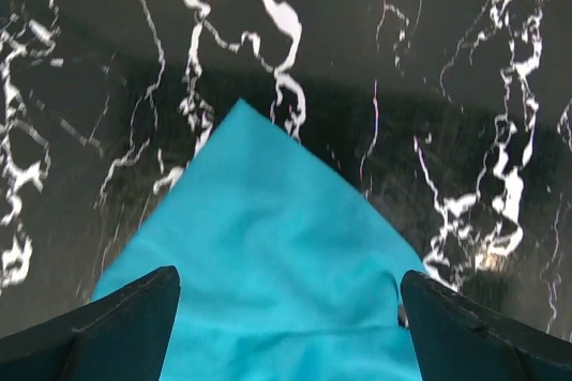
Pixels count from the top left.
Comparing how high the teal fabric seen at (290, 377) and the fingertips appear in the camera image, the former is lower.
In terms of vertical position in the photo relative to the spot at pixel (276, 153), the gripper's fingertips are further down.
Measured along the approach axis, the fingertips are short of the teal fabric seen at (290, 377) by 9 millimetres.
